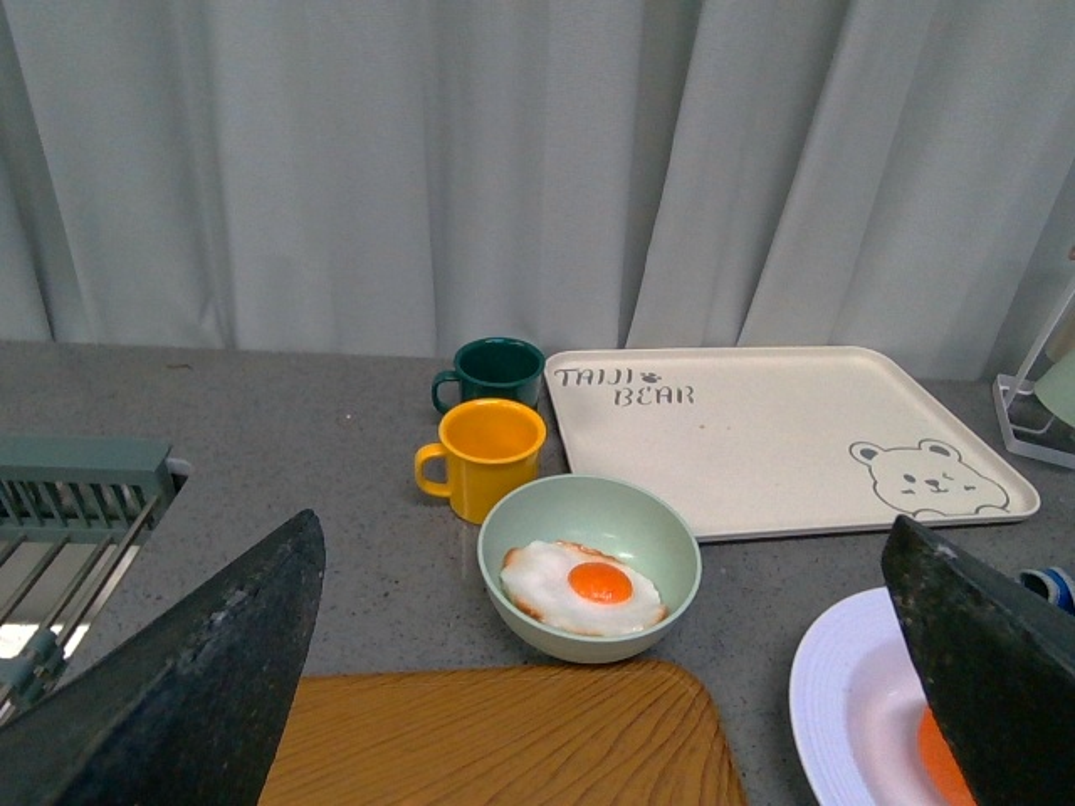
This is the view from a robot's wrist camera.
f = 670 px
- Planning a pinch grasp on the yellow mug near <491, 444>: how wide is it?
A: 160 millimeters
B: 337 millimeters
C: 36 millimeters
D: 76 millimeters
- D
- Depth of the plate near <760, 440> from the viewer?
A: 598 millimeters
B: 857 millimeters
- A
